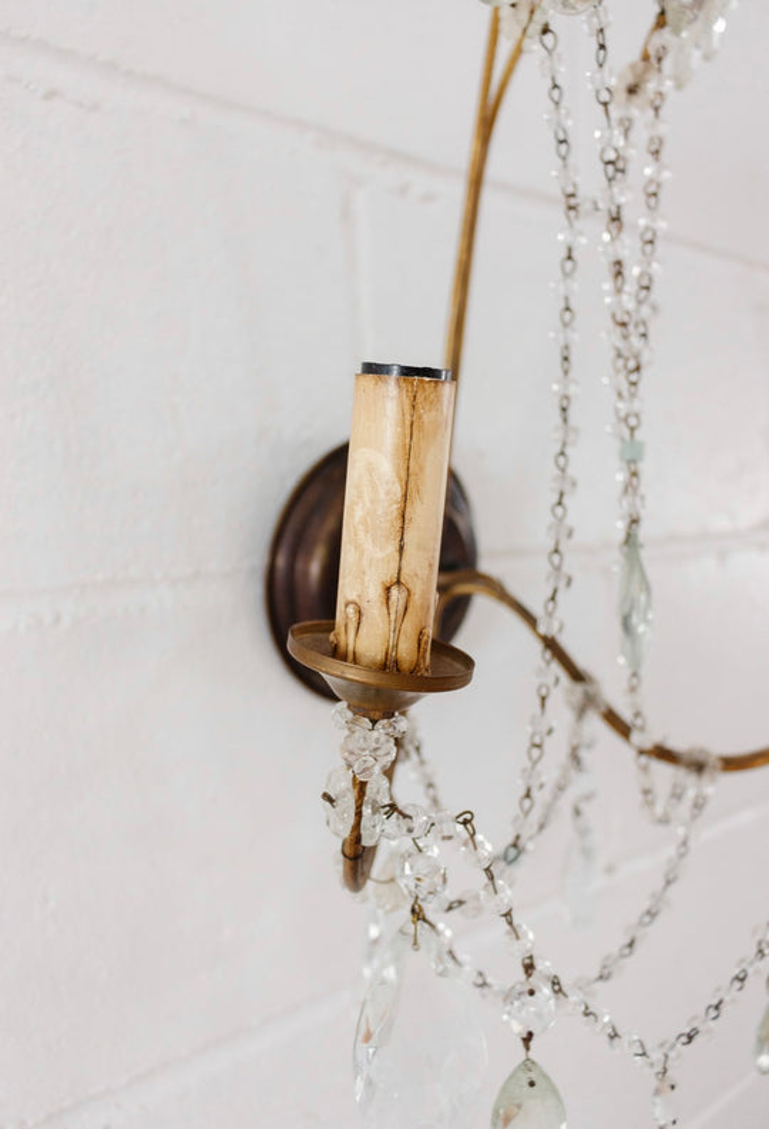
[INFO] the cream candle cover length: 3.4 inches
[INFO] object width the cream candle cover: 1.1 inches
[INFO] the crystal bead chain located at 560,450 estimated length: 11.8 inches
